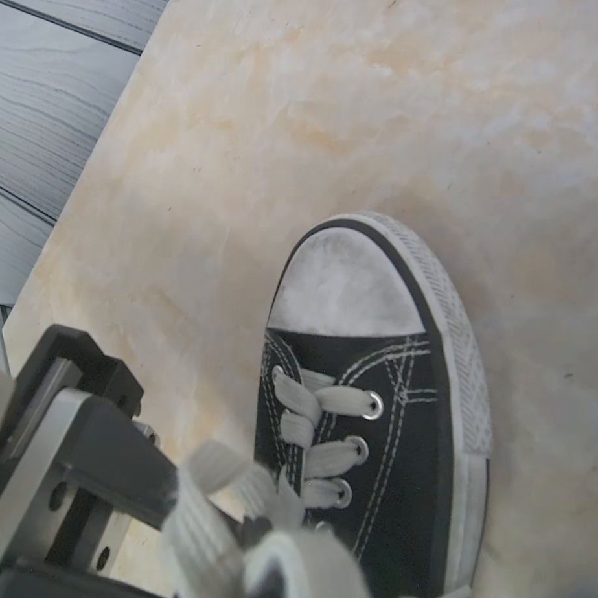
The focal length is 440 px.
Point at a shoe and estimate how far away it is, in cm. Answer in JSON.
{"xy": [372, 432], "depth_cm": 15.2}
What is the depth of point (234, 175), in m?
0.297
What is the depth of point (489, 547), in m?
0.142
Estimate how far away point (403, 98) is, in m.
0.217
